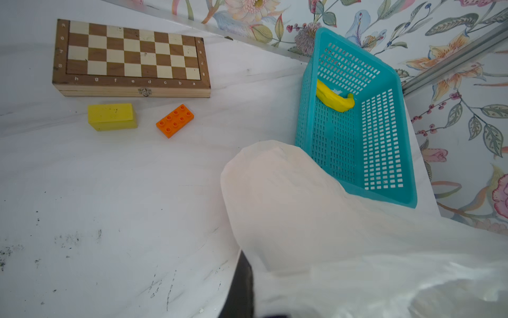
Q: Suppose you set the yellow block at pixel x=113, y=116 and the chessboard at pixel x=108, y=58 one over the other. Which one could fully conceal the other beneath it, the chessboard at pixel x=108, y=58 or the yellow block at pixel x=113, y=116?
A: The chessboard
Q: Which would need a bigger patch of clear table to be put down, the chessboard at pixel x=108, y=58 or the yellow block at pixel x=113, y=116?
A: The chessboard
